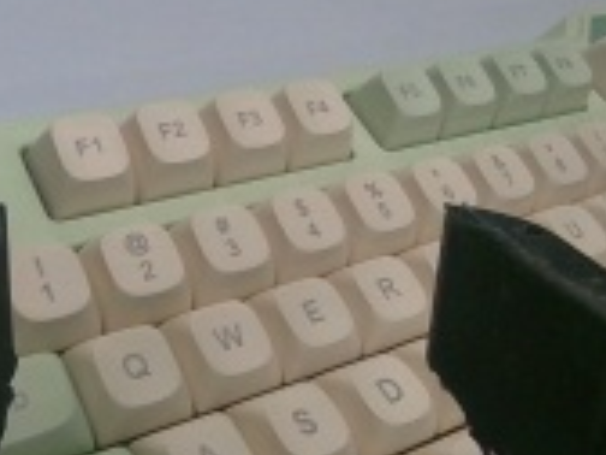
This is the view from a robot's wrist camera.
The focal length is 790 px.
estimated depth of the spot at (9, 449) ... 4.3 inches
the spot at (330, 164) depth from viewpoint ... 7.3 inches
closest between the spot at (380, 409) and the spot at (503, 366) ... the spot at (503, 366)
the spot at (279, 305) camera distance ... 5.8 inches
